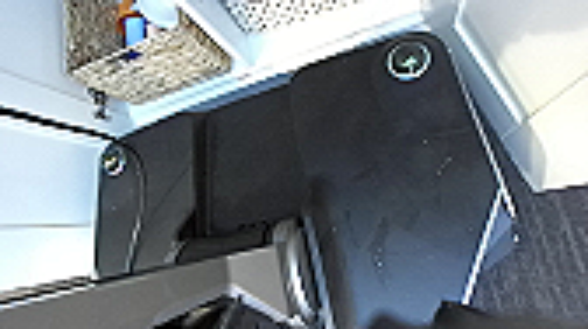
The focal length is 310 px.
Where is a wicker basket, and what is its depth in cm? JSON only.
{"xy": [180, 57], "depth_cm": 64.7}
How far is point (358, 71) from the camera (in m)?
0.446
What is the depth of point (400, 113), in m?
0.408
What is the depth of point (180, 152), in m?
0.534
